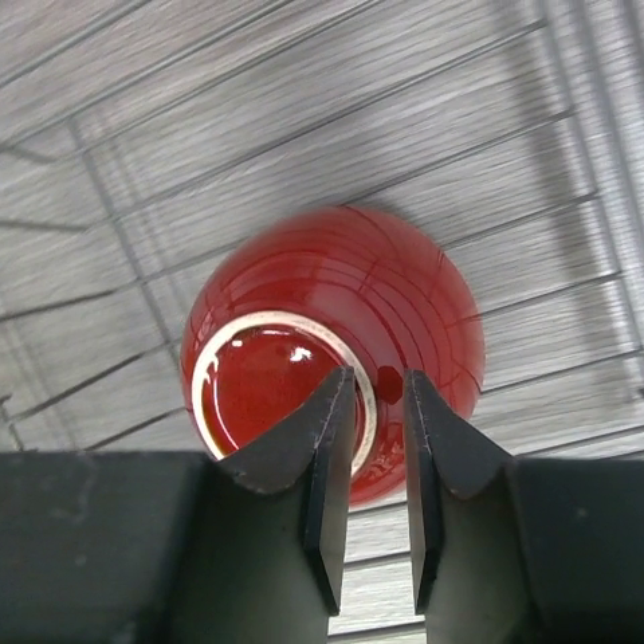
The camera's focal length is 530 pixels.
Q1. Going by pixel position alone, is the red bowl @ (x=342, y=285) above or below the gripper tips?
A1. The red bowl @ (x=342, y=285) appears above the gripper tips in the image.

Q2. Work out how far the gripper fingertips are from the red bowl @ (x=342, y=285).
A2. 1.3 in in a straight line.

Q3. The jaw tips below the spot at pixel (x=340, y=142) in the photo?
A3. Yes.

